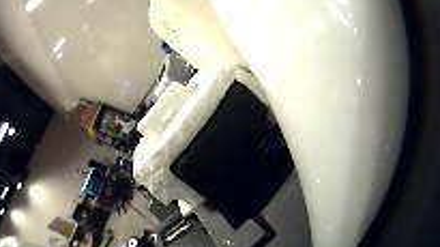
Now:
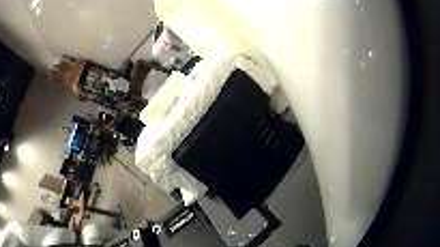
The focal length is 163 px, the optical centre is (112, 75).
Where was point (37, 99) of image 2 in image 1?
[54, 141]
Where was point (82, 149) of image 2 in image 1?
[97, 194]
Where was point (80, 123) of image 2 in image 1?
[96, 168]
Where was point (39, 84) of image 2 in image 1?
[56, 127]
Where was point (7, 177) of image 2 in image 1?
[16, 215]
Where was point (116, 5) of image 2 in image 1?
[126, 52]
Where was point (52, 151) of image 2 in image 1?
[66, 195]
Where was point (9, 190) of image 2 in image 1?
[17, 228]
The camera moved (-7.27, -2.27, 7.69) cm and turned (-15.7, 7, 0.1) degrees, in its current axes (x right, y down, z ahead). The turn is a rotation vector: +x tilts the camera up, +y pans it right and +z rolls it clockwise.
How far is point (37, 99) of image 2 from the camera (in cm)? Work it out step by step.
Match in image 1: (54, 141)
Lens distortion: too large to triangulate
Estimated depth ~ 605.2 cm
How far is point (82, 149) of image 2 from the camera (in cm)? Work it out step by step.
Match in image 1: (97, 194)
Lens distortion: too large to triangulate
Estimated depth ~ 476.7 cm
